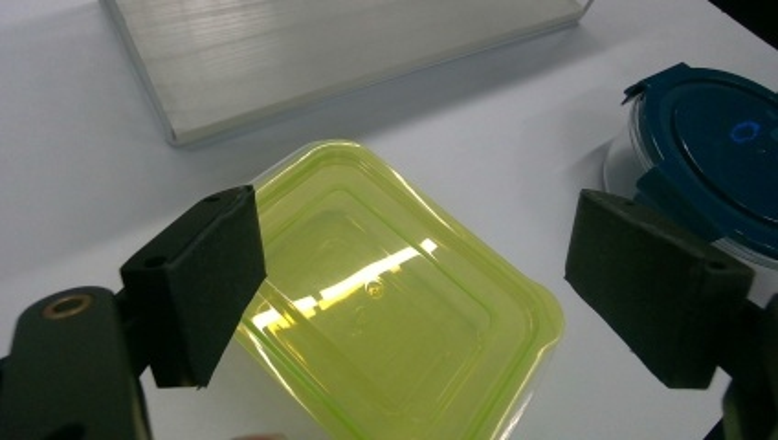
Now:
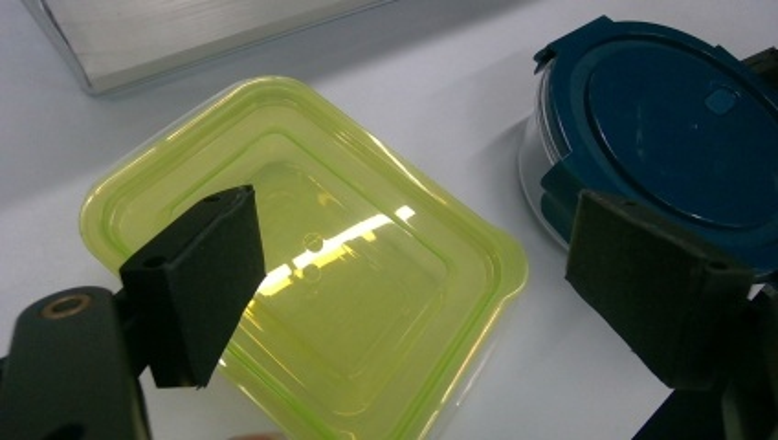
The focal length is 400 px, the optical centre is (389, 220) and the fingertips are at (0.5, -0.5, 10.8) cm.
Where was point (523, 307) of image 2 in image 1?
[559, 356]
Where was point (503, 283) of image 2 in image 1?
[541, 334]
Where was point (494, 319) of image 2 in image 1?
[534, 368]
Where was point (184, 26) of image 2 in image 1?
[255, 88]
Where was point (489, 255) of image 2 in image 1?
[528, 308]
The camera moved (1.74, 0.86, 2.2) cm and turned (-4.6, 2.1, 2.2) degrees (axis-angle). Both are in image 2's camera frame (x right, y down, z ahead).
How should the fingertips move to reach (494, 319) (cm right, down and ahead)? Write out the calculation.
Same point in image 1: (534, 368)
Lens distortion: small
Without the rotation = (534, 368) rotated by (4.6, -2.1, -2.2) degrees = (519, 326)
Shift in x = 519 - 494 = 25 px
Pixels from centre = 519 - 389 = 130 px
Depth = (focal length * move right - pixels from centre * move ahead) / shift = (400 * 1.74 - 130 * 2.2) / 25 = (696 - 286) / 25 = 410 / 25 = 16.4 cm
Right of the camera = (x - centre x) * depth / focal length = (494 - 389) * 16.4 / 400 = 4.3 cm
Down from the camera = (y - centre y) * depth / focal length = (319 - 220) * 16.4 / 400 = 4.1 cm
From the fingertips = (right, down, depth) - fingertips = (4.3, 4.1, 16.4) - (0.5, -0.5, 10.8) = (3.8, 4.6, 5.6) cm
Would closing now pinch that exact spot? no
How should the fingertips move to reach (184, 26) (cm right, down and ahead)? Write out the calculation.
Same point in image 1: (255, 88)
Lens distortion: small
Without the rotation = (255, 88) rotated by (4.6, -2.1, -2.2) degrees = (228, 55)
Shift in x = 228 - 184 = 44 px
Pixels from centre = 228 - 389 = -161 px
Depth = (focal length * move right - pixels from centre * move ahead) / shift = (400 * 1.74 - (-161) * 2.2) / 44 = (696 - (-354.2)) / 44 = 1050.2 / 44 = 23.9 cm
Right of the camera ~ -12.4 cm
Down from the camera ~ -11.7 cm
From the fingertips = (right, down, depth) - fingertips = (-12.4, -11.7, 23.9) - (0.5, -0.5, 10.8) = (-12.9, -11.2, 13.1) cm
Would closing now pinch that exact spot? no
